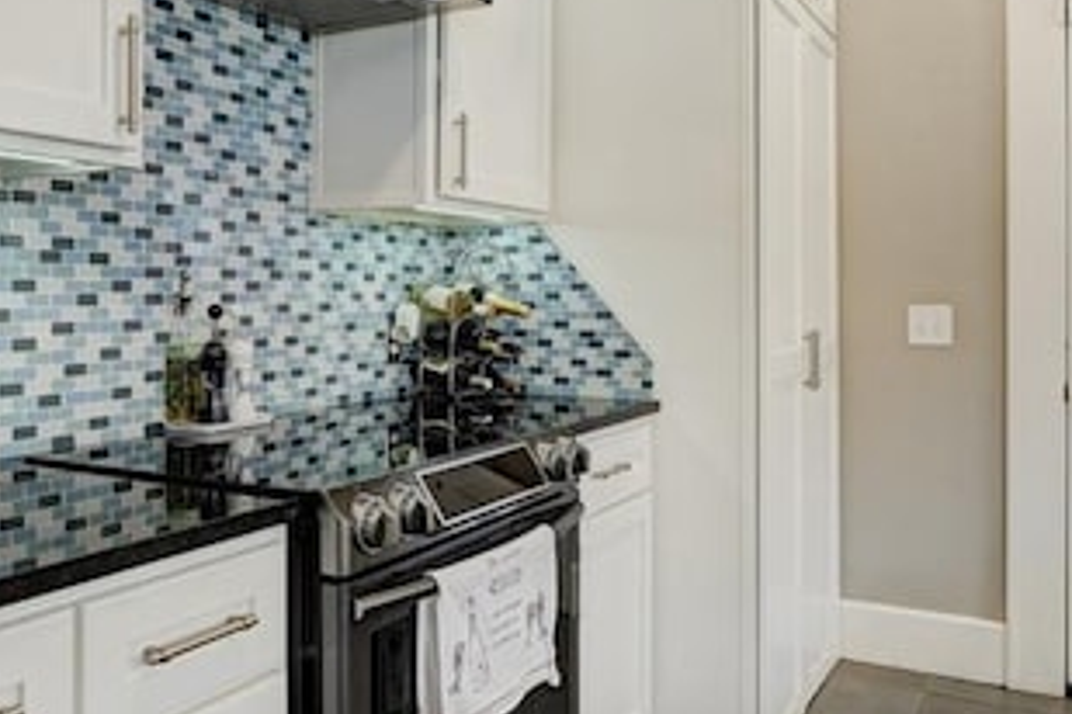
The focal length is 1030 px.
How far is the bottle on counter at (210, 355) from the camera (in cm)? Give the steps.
Opposite edges: (214, 303), (210, 423)
True span ≈ 24.5 cm
Span in pixels = √((214 - 210)² + (423 - 303)²) = 120 px
Depth = focal length × true span / span in pixels = 1030 × 24.5 / 120 = 210.3 cm
